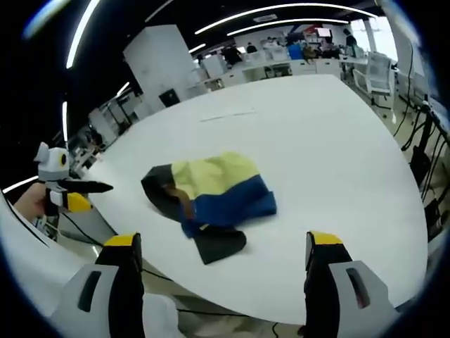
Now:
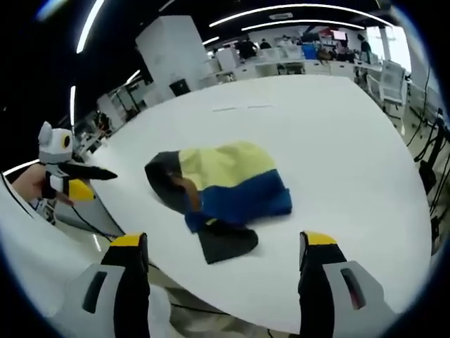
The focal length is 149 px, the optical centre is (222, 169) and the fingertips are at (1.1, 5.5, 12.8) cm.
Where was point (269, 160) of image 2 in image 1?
[253, 167]
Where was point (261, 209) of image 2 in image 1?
[248, 212]
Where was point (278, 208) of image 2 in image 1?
[263, 210]
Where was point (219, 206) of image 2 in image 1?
[210, 212]
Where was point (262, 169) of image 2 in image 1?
[247, 176]
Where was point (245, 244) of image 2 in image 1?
[235, 244]
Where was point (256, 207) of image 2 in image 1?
[243, 210]
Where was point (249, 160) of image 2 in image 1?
[235, 168]
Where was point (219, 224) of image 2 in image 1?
[212, 228]
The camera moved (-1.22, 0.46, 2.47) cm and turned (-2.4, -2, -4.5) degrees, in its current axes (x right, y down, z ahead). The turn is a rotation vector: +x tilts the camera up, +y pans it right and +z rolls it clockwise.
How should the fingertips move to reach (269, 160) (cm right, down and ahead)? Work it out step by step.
In image 1: (253, 167)
Lens distortion: too large to triangulate
Depth by eye: about 22.5 cm
Right of the camera: about 7.3 cm
Down from the camera: about -1.4 cm
Offset = (right, down, depth) - fingertips = (7.3, -1.4, 22.5) - (1.1, 5.5, 12.8) = (6.2, -6.9, 9.7) cm
Between the fingers? no
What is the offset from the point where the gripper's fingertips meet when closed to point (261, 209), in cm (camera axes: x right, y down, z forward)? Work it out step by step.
In image 1: (248, 212)
Lens distortion: too large to triangulate
Depth by eye: about 20.3 cm
Right of the camera: about 5.6 cm
Down from the camera: about 5.8 cm
Offset = (right, down, depth) - fingertips = (5.6, 5.8, 20.3) - (1.1, 5.5, 12.8) = (4.5, 0.3, 7.5) cm
Between the fingers? no
